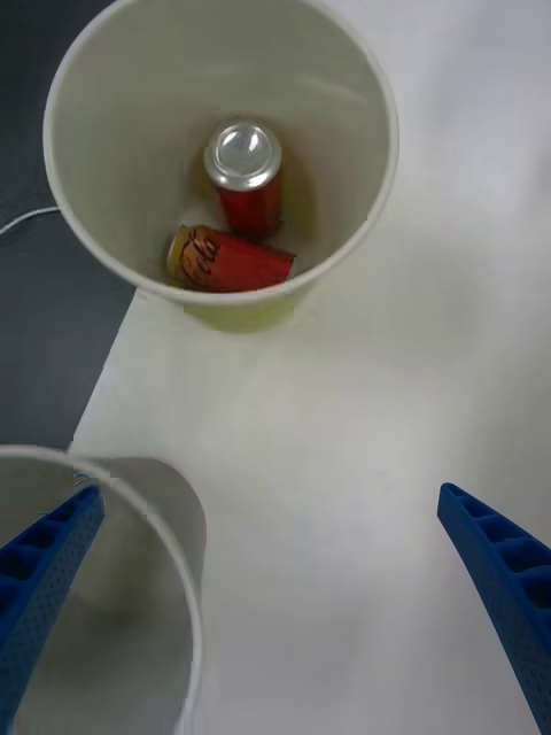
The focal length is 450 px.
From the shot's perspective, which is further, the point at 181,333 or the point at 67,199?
the point at 181,333

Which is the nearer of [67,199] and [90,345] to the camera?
[67,199]

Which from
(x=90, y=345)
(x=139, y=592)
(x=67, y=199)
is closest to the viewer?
(x=67, y=199)

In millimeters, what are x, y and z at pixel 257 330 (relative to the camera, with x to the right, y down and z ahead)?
(-17, -43, 488)

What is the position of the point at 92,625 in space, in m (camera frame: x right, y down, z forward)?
(-0.166, 0.233, 0.409)

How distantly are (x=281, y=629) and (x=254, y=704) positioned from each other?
0.074 metres

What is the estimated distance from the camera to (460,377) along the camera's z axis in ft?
1.599

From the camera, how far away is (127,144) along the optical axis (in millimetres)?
345

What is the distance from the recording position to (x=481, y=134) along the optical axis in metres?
0.523

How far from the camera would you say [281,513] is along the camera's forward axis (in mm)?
462

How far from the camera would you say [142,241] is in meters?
0.403

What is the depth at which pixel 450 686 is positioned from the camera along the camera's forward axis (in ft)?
1.456

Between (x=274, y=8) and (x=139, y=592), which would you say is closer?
(x=274, y=8)

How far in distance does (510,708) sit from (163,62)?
0.650m

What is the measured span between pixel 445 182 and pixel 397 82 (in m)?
0.130

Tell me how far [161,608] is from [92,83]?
1.410 feet

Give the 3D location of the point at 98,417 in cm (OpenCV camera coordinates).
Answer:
(-18.4, 5.0, 47.2)

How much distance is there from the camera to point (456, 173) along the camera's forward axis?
517 millimetres

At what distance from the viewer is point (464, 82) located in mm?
528

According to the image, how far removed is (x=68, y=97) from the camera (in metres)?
0.274

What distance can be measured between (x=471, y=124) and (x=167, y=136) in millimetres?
364

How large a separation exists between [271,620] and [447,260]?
1.398 feet

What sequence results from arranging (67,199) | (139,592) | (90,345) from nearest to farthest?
(67,199)
(139,592)
(90,345)
